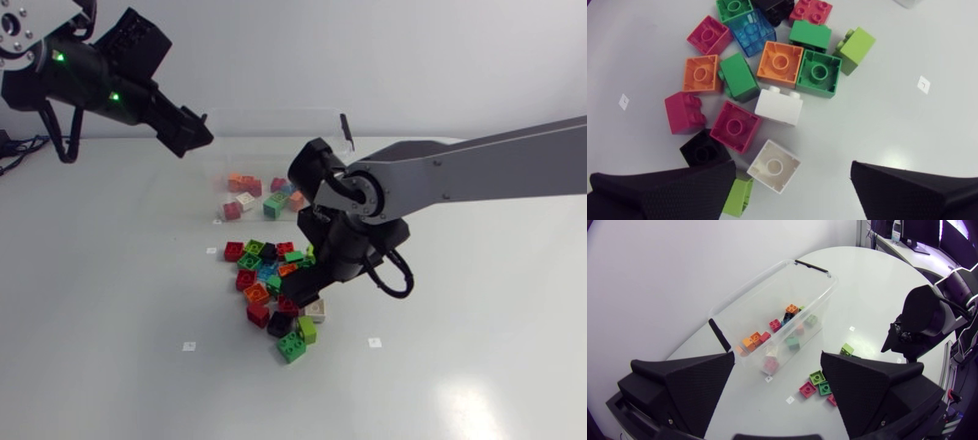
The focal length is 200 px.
the spot at pixel column 897, row 180 depth (from camera): 6 cm
camera range to the black brick at column 705, row 146: 15 cm
camera depth of the lime brick at column 738, row 196: 13 cm
farther item, the off-white square brick at column 773, row 164 vs the spot at pixel column 729, row 168: the off-white square brick at column 773, row 164
